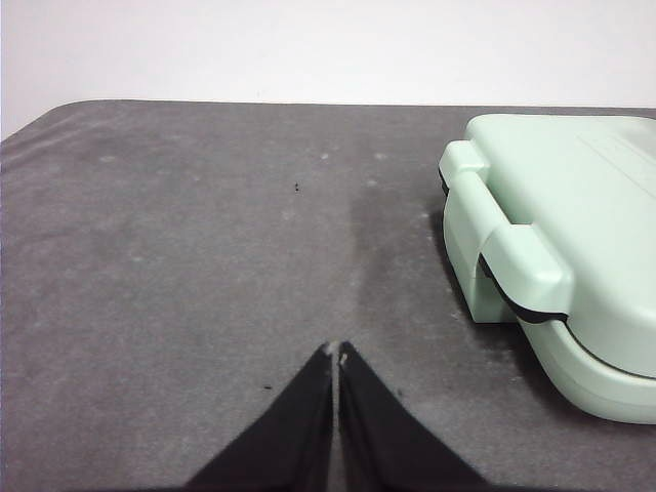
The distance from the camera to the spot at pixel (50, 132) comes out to 56 cm.
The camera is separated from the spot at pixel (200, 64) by 65 cm.
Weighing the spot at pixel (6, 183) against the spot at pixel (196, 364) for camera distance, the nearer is the spot at pixel (196, 364).
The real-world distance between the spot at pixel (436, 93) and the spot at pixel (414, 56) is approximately 6 cm.
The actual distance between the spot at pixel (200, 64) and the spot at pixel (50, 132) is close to 21 cm.
